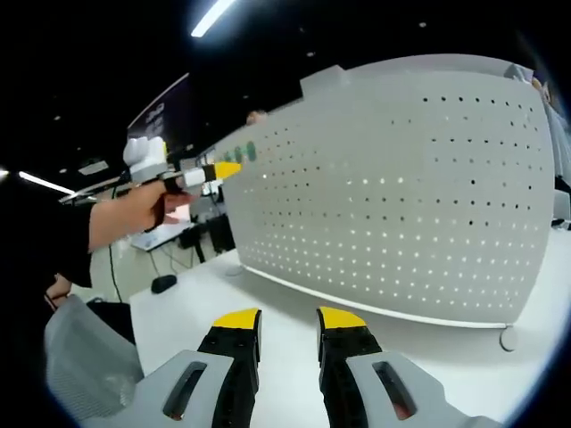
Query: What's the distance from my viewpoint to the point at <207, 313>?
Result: 354 millimeters.
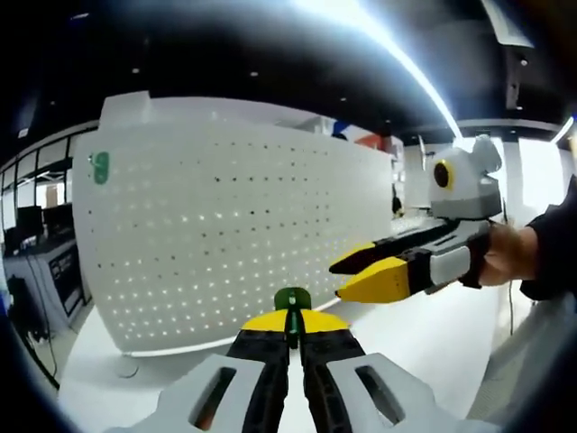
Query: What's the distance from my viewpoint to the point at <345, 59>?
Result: 1760 millimeters.
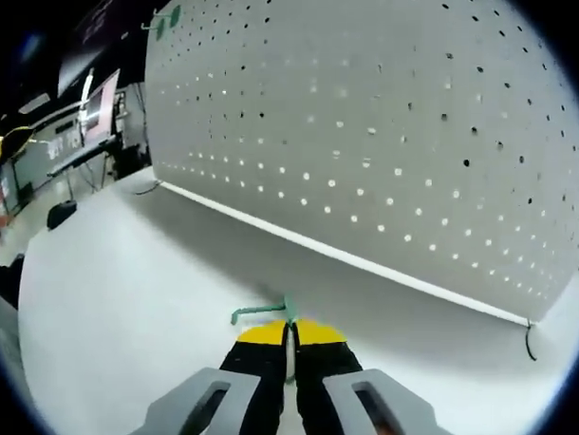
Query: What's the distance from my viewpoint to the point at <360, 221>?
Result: 169 millimeters.
